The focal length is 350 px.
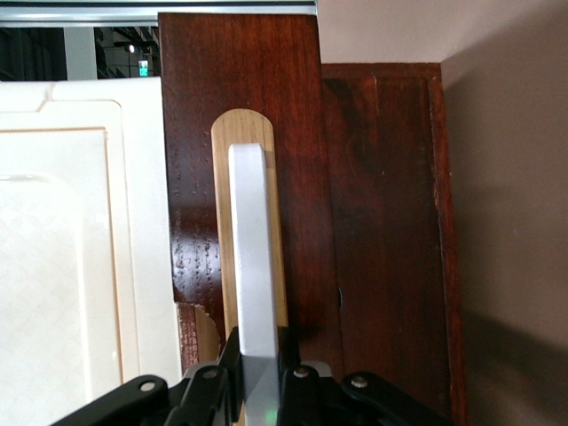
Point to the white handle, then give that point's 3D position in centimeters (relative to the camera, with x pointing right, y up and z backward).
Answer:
(253, 266), at (-1.3, -2.0, -13.9)

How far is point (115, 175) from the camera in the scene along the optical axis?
235mm

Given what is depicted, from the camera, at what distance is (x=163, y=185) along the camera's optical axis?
0.238 metres

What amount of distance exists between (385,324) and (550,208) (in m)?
0.129

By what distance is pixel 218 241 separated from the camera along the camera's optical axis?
6.44 inches

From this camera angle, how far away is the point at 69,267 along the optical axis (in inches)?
9.21

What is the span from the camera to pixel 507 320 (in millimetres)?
201

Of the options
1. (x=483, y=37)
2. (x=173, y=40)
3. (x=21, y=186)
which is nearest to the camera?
(x=173, y=40)

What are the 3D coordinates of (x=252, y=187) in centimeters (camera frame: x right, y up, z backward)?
(-1.4, 1.2, -14.1)

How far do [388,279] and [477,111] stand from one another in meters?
0.125

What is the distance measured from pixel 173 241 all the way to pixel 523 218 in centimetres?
18.2

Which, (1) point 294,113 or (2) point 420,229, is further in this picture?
(2) point 420,229

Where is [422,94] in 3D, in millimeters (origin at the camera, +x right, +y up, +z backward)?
(98, 89, -248)

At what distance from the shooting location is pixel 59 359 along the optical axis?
0.235 m

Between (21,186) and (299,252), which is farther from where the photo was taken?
(21,186)

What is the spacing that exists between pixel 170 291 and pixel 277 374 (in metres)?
0.128

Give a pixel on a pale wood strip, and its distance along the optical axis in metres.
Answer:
(221, 231), 0.159 metres

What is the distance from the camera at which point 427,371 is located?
25.0 cm

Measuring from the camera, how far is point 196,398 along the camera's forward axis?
0.099 metres
